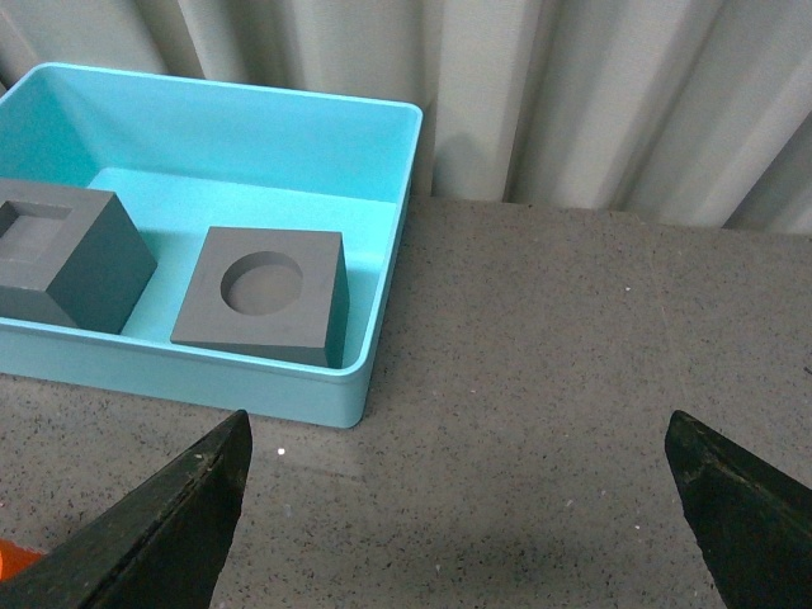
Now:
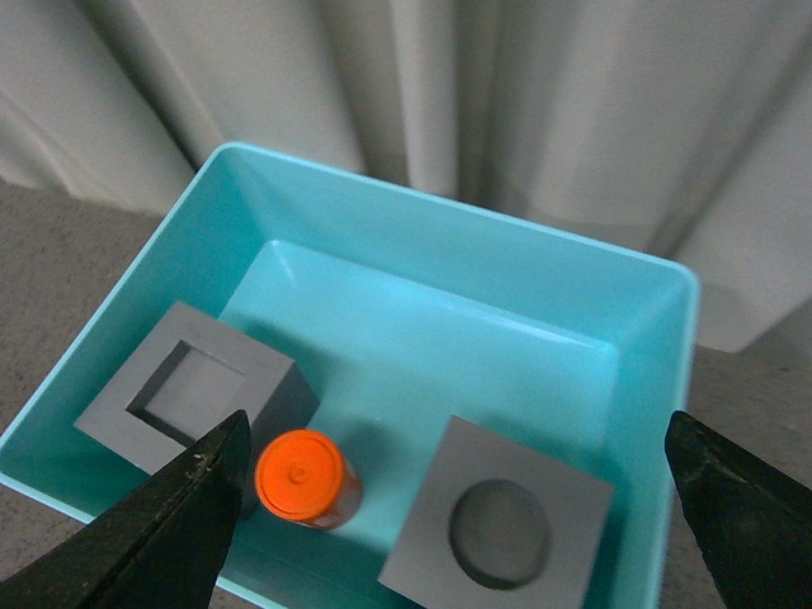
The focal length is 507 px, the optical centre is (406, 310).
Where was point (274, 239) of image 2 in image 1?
[109, 166]
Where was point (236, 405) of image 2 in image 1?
[60, 232]
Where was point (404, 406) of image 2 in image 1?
hidden
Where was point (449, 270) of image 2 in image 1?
[257, 159]
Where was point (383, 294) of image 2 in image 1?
[209, 194]
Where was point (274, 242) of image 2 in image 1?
[109, 169]
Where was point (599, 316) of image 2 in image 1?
[377, 175]
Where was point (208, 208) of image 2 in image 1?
[36, 118]
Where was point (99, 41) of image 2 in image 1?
out of view
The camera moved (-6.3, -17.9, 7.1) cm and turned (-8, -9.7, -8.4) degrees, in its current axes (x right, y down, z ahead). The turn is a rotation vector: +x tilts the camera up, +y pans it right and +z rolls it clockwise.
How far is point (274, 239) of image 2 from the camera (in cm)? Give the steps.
Same point in image 1: (109, 166)
Lens distortion: small
Corrected for the turn = (109, 166) rotated by (8, 9.7, 8.4) degrees = (230, 65)
Disparity in y = 65 - 239 = -174 px
Pixels from centre = 65 - 310 = -245 px
Depth = (focal length × move down - pixels from centre × move ahead) / disparity = (507 × (-17.9) - (-245) × 7.1) / (-174) = (-9075.3 - (-1739.5)) / (-174) = -7335.8 / (-174) = 42.2 cm
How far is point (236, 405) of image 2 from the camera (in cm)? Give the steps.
Same point in image 1: (60, 232)
Lens distortion: small
Corrected for the turn = (60, 232) rotated by (8, 9.7, 8.4) degrees = (182, 127)
Disparity in y = 127 - 405 = -278 px
Pixels from centre = 127 - 310 = -183 px
Depth = (focal length × move down - pixels from centre × move ahead) / disparity = (507 × (-17.9) - (-183) × 7.1) / (-278) = (-9075.3 - (-1299.3)) / (-278) = -7776 / (-278) = 28.0 cm
